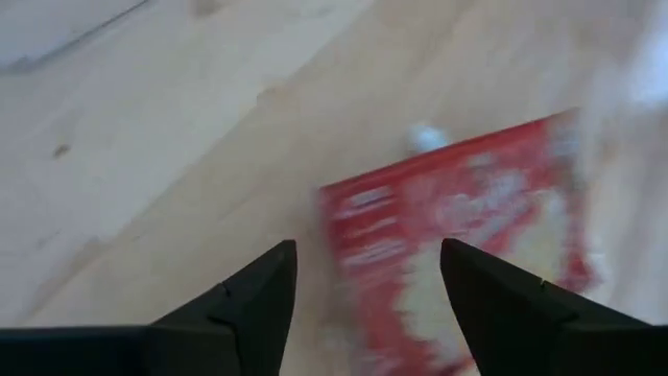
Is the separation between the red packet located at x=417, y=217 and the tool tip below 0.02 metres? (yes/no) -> no
